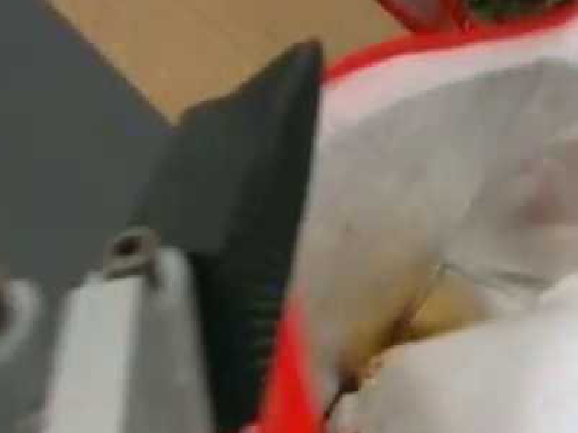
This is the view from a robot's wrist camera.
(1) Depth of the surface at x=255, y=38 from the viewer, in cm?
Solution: It's 63.5 cm away.
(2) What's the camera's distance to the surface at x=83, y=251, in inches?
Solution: Looks like 19.6 in.
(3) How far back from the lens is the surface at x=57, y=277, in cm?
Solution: I'd estimate 48.5 cm.
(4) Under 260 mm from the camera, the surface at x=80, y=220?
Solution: no
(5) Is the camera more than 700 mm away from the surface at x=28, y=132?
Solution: no
